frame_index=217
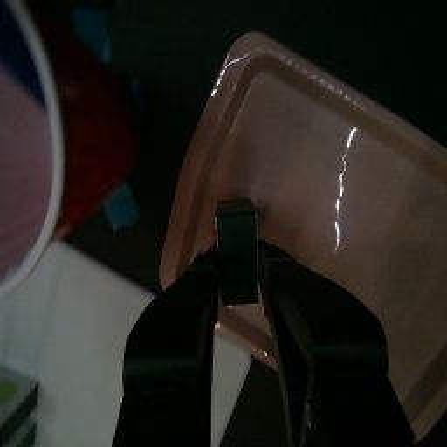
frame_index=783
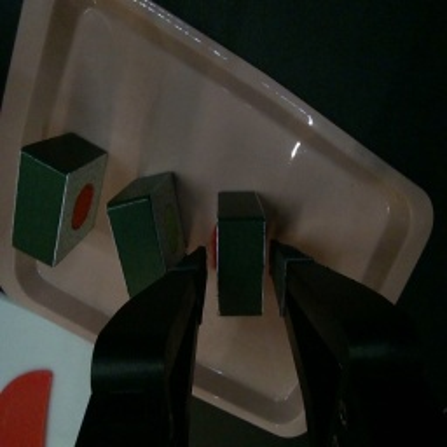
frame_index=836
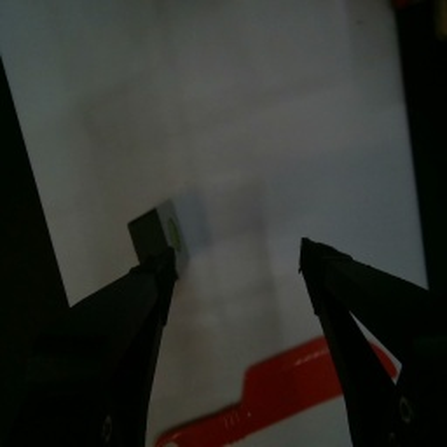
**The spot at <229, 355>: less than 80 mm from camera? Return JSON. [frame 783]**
{"estimate": false}

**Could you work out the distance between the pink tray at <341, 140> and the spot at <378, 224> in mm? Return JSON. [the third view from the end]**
{"estimate_mm": 47}

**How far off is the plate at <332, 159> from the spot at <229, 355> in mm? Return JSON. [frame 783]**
{"estimate_mm": 113}

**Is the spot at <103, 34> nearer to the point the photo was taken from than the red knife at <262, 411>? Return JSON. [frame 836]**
{"estimate": true}

